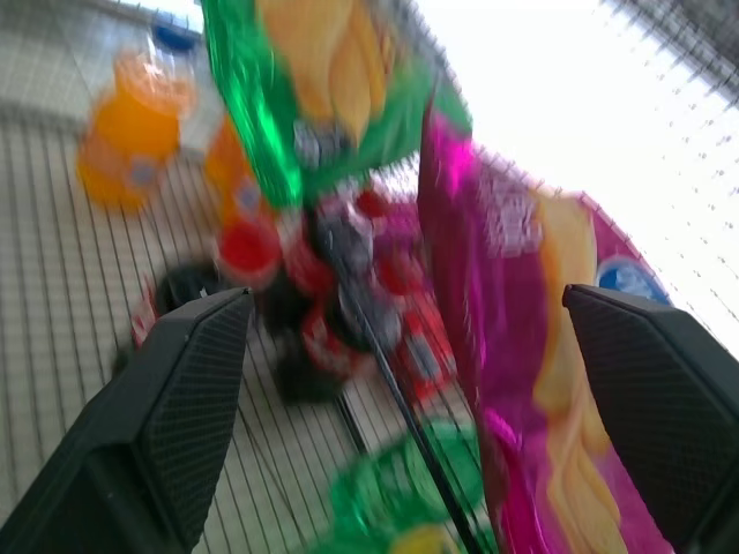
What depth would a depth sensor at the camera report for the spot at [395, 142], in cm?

~18.3 cm.

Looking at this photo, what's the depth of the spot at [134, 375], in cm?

~6.5 cm.

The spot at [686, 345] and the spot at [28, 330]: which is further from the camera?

The spot at [28, 330].

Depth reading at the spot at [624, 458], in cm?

~8.2 cm.

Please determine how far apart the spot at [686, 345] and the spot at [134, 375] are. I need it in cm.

~8.3 cm.

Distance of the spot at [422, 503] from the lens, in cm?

~27.2 cm.

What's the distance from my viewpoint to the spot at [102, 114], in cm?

~33.3 cm.

